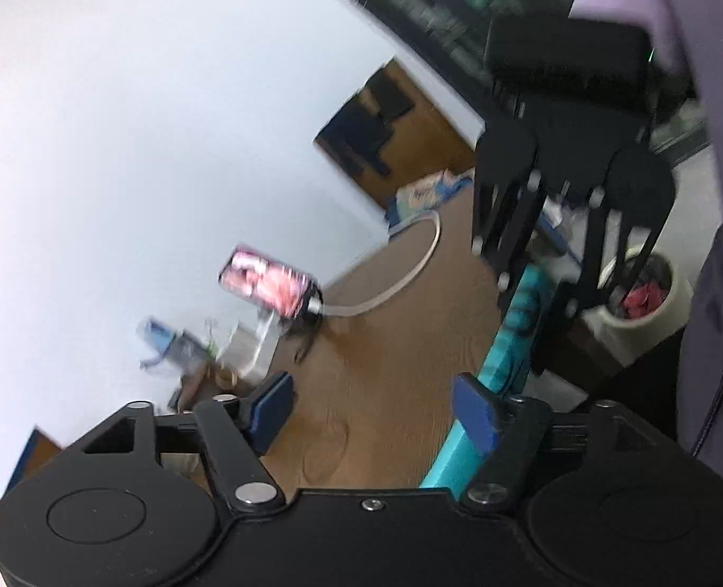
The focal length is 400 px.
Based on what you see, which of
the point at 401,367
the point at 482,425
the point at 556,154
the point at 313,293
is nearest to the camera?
the point at 482,425

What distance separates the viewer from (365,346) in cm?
43.2

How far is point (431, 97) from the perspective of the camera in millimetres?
1037

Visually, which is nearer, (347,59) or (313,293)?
(313,293)

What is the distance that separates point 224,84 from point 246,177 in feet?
1.143

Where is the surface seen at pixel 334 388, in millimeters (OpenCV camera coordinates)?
(-30, 105, 425)

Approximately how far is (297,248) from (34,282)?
2.500 feet

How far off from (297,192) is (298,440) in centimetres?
99.8

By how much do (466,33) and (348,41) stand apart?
35.2 centimetres

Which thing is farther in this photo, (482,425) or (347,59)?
(347,59)

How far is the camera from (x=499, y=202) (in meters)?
0.199

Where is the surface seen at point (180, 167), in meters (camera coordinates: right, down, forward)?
(-0.525, -0.359, 1.014)

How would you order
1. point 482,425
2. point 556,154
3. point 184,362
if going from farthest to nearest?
1. point 184,362
2. point 556,154
3. point 482,425

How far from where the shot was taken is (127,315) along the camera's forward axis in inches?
31.60

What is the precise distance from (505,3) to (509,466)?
4.034ft

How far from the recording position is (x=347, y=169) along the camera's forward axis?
121.1 cm

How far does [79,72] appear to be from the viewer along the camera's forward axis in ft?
2.773

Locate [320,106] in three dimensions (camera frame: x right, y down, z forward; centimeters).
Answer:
(-13.2, -59.3, 115.1)

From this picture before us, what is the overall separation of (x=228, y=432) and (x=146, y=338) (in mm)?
843

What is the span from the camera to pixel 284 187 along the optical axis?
48.72 inches

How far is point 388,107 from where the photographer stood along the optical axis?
1059 mm

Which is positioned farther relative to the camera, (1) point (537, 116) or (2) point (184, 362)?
(2) point (184, 362)

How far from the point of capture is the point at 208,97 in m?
1.141
